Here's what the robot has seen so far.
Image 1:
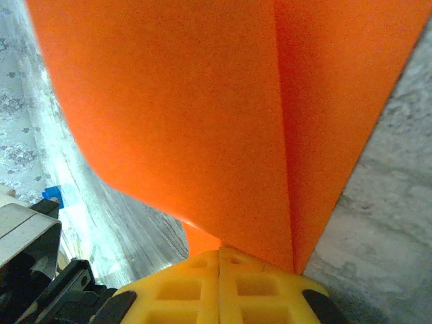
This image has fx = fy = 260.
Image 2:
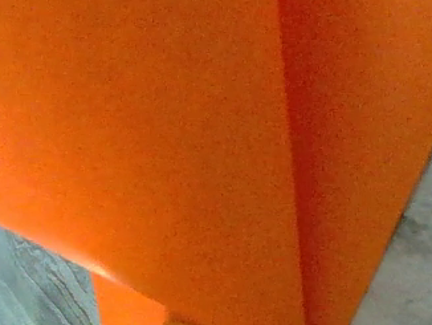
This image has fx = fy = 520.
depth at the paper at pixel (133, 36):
0.076 m.
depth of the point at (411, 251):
0.060 m.
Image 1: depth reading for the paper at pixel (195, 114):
0.082 m.
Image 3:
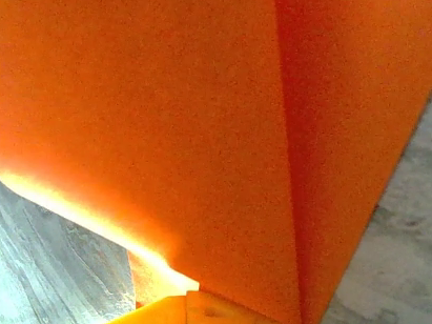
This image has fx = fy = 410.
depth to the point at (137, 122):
0.086 m.
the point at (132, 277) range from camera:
0.116 m.
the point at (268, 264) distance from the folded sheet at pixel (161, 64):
0.041 m.
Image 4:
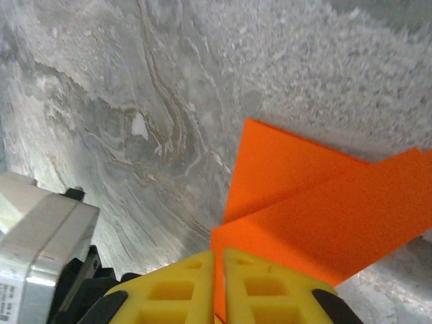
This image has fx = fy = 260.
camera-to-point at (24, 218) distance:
0.099 m.
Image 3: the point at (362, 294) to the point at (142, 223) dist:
0.050 m.
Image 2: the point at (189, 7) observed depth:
0.069 m.
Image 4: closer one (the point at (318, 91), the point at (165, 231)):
The point at (318, 91).
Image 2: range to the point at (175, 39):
0.072 m.
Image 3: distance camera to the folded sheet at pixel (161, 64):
0.077 m.
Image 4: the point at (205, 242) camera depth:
0.157 m.
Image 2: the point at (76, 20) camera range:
0.083 m.
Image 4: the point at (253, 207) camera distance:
0.126 m.
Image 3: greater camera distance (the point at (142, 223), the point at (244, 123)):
The point at (142, 223).
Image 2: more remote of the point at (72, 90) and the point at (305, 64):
The point at (72, 90).
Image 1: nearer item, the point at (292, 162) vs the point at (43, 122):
The point at (292, 162).
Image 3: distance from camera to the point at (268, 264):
0.073 m.
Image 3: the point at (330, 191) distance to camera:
0.062 m.
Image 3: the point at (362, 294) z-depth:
0.064 m.
